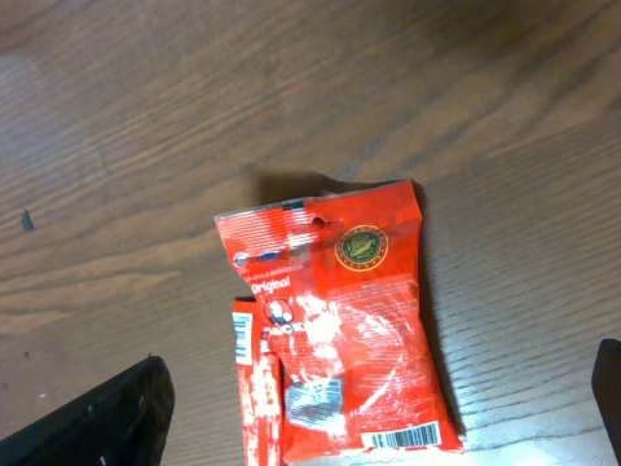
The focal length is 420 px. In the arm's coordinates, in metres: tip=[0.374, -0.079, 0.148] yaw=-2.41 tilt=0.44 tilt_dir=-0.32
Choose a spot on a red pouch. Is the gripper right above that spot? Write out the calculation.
Red pouch: at (259, 363)
Spot straight below the gripper: (433, 277)
Gap right in the image ≈ -0.109 m
Gap up in the image ≈ -0.059 m
Image right, in the arm's axes = (cos(yaw), sin(yaw)) = (cos(-2.41), sin(-2.41)) = (-0.744, -0.668)
Image up, in the arm's axes = (-sin(yaw), cos(yaw)) = (0.668, -0.744)
Move = gap right × image right + gap up × image up = -0.109 × (-0.744, -0.668) + (-0.059) × (0.668, -0.744) = (0.042, 0.117) m
Target = tip + move = (0.374, -0.079) + (0.042, 0.117) = (0.416, 0.038) m
Distance to move = √(0.042² + 0.117²) = 0.124 m
Lined up (within 0.02 m)? 0.124 ≥ 0.02, so no
